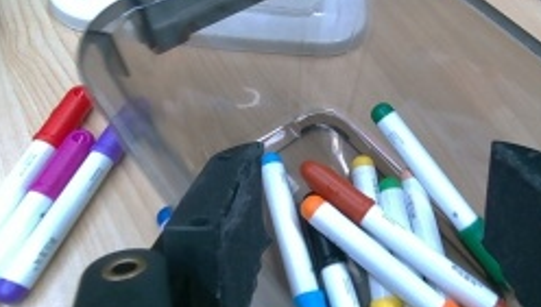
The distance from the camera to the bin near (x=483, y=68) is 0.229 meters.
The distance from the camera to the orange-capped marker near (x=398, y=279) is 0.240 meters.
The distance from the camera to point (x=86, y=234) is 0.284 meters.
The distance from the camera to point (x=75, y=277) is 0.271 meters.
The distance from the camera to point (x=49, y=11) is 0.375 meters.
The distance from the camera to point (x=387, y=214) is 0.271 meters.
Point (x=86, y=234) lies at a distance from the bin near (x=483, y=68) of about 0.235 meters.
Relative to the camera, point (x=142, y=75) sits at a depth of 0.217 meters.
